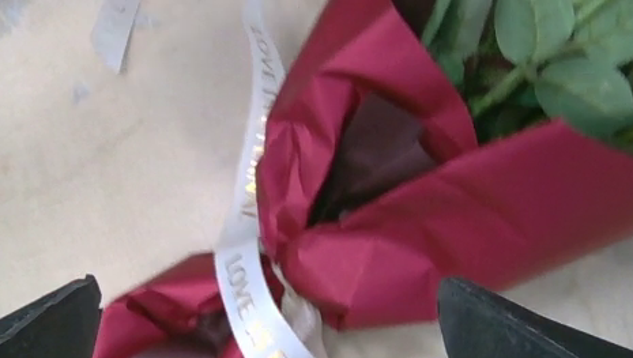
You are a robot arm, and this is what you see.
The point at <45, 150> is how far from the camera? In mm, please. No need to be exact. Digits only. -> 411
Where along the depth axis is the point at <524, 321>, counting from the camera? In mm, please. No need to be exact. Digits only. -> 108
Has the point at <17, 144> got more than 900 millimetres of space between it and the camera? Reply YES or NO. -> NO
How distant is the point at <355, 214> from the point at <524, 321>? In mm, please. No need to be exact. Digits only. -> 146
How far into the scene is the point at <580, 93>, counting from the camera? In mm, please. No need to be exact. Digits only. -> 236
How far into the scene is the point at <173, 109>, counting from the camera? In mm, please. No need to be exact. Digits only. -> 372
Does the point at <355, 214> lie farther from the camera than the point at <207, 330>? Reply YES or NO. -> NO
